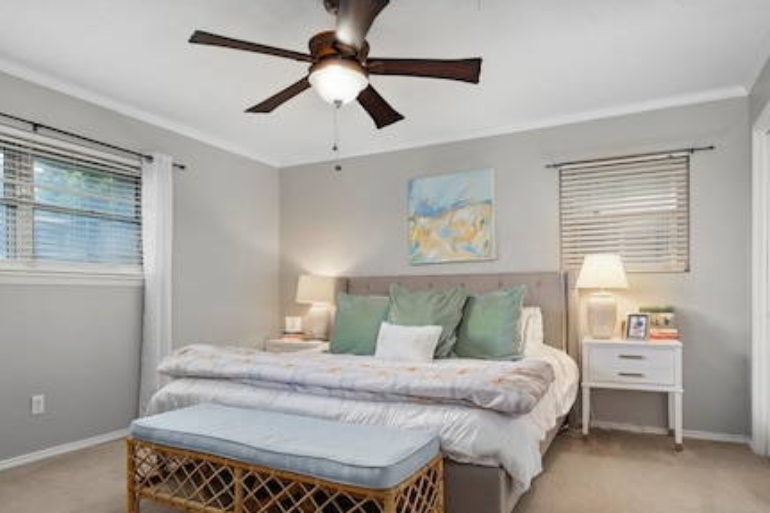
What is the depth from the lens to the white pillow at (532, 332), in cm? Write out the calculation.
Edge pixels: (529, 306), (532, 348)
Actual span across the view ≈ 30.9 cm
Span in pixels = √((532 − 529)² + (348 − 306)²) = 42 px
Focal length ≈ 500 px
Depth = focal length × actual span ÷ span in pixels = 500 × 30.9 ÷ 42 = 367.9 cm
